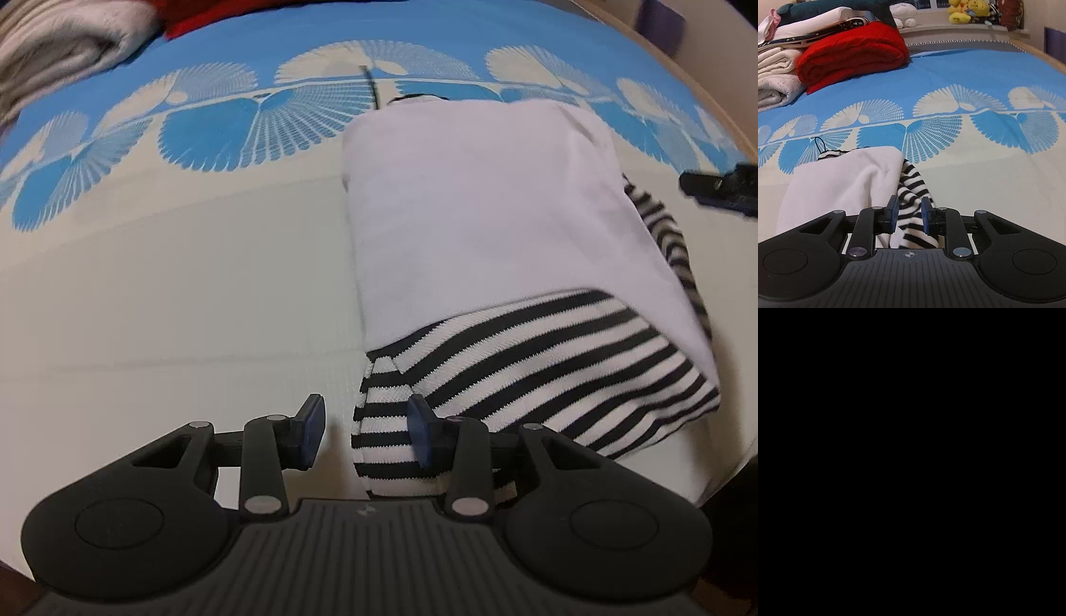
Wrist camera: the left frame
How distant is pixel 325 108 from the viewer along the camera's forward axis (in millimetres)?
366

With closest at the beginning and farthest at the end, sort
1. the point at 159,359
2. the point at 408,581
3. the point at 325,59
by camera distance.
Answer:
the point at 408,581
the point at 159,359
the point at 325,59

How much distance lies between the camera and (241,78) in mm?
406

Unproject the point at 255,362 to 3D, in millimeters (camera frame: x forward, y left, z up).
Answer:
(235, 82, -32)

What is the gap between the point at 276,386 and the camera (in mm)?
228

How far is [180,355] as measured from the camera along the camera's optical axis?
0.788 ft

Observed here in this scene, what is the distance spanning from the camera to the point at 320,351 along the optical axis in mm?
236

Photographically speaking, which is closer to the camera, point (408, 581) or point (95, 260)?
point (408, 581)

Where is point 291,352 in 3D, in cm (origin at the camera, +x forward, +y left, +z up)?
(23.7, 5.6, -2.4)

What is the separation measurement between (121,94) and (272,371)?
0.615 meters

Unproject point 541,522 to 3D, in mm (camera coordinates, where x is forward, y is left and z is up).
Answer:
(52, -31, -38)

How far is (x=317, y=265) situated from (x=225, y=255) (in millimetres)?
84

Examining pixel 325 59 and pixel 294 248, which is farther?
pixel 325 59

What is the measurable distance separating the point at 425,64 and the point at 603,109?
0.303 metres

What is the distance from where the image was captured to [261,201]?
29.0 cm

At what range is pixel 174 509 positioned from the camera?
0.053m

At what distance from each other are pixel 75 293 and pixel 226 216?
183mm

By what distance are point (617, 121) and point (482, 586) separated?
0.633 m

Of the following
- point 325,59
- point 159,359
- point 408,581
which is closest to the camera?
point 408,581

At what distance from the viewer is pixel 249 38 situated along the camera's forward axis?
1.553ft

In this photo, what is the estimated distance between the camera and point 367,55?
43.2 cm

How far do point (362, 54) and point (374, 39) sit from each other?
75mm
